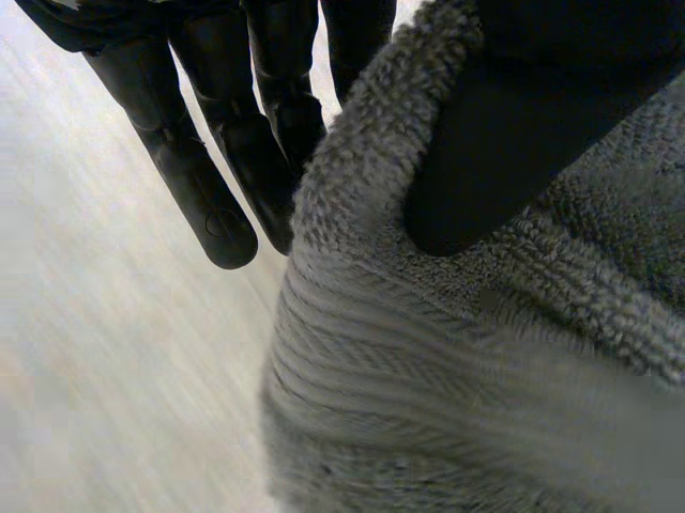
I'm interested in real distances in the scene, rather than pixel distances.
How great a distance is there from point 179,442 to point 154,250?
24.3cm

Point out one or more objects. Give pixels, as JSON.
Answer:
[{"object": "towel", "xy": [450, 406]}]

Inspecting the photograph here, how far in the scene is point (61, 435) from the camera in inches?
18.58

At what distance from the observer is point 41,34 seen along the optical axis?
590mm

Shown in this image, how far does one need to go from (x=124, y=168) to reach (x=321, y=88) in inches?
12.63

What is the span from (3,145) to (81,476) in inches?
16.68

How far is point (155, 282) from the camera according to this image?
1.770 ft

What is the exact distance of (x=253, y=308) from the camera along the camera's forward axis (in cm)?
56.0

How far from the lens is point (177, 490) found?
485mm

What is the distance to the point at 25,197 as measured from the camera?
1.735 feet

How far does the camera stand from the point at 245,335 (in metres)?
0.549

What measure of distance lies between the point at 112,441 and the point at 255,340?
0.197m

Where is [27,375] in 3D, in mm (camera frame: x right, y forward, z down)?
(-364, 479, 133)

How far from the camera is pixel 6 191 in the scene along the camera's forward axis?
1.724 ft

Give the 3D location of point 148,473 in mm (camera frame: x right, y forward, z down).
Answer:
(-226, 482, 248)

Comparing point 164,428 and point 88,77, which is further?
point 88,77

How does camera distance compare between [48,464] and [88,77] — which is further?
[88,77]
